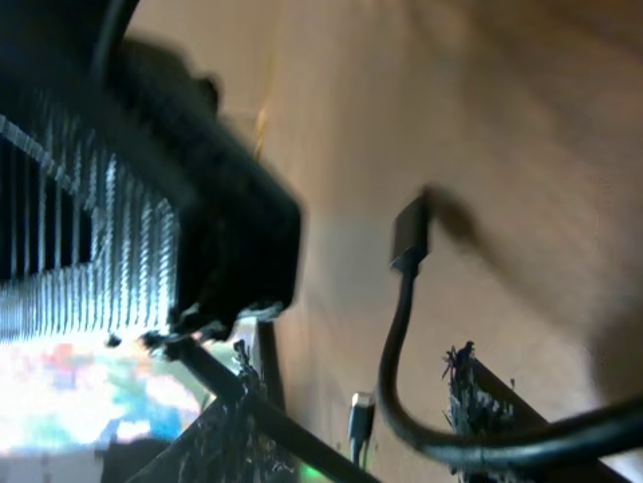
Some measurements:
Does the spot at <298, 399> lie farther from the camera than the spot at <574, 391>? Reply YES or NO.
YES
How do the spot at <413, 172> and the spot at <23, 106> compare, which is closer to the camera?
the spot at <23, 106>
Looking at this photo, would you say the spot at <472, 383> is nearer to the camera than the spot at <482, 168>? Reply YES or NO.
YES
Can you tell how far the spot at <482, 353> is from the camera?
~12.8 centimeters
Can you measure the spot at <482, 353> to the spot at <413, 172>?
~8.2 centimeters
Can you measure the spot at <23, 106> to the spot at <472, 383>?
~8.7 centimeters
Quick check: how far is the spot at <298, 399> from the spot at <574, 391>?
~32.6 centimeters
